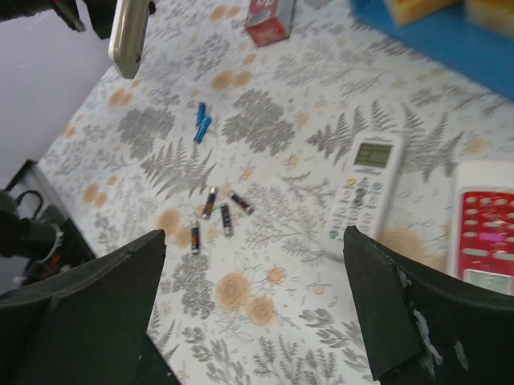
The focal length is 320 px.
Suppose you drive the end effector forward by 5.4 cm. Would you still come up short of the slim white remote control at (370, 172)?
yes
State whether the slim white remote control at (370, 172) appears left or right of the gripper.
right
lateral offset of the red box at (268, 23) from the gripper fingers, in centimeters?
right 1.5
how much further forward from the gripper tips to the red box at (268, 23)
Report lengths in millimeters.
389
